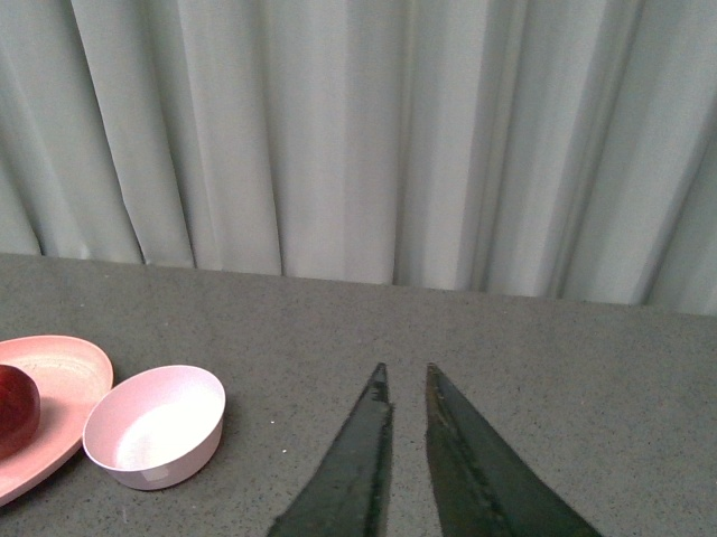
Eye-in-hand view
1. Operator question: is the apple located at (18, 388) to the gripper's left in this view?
Yep
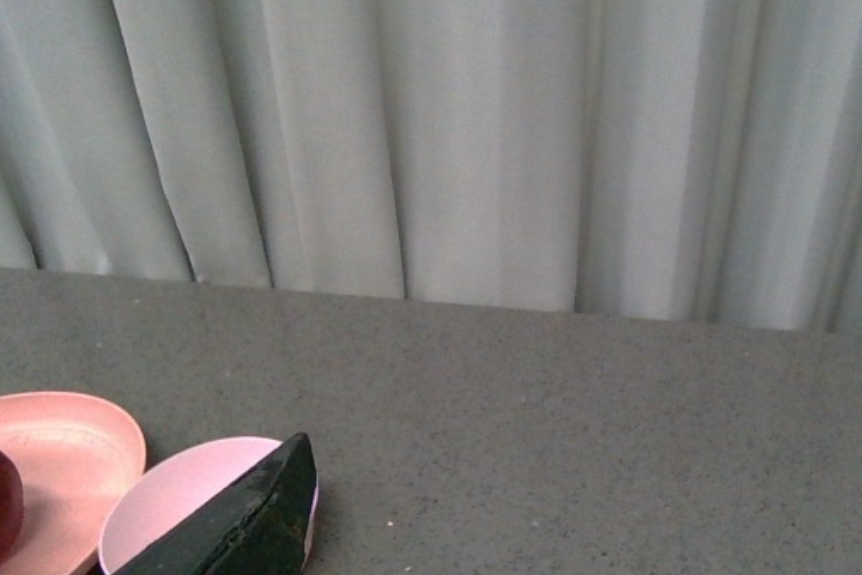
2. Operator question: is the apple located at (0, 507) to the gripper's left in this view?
Yep
